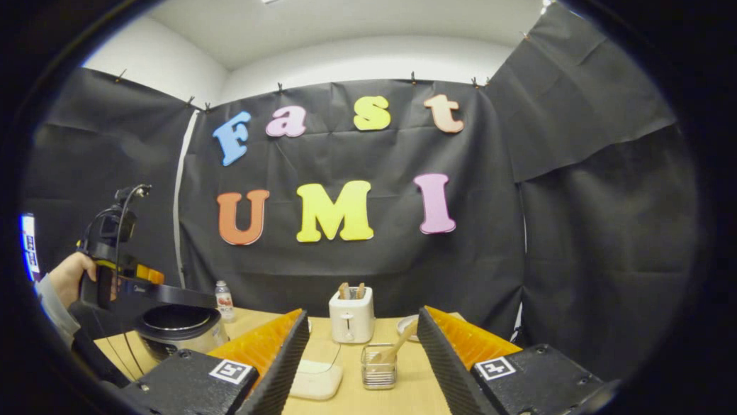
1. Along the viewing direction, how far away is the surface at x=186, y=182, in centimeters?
Approximately 99.8 cm.
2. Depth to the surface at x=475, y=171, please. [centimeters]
Approximately 107.0 cm.
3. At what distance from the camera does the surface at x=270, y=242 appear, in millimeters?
Approximately 1019 mm.
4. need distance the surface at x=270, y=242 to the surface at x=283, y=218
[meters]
Approximately 0.146 m.
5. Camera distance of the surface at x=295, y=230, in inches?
Approximately 40.8 in.
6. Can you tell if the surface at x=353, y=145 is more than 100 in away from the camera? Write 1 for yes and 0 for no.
0
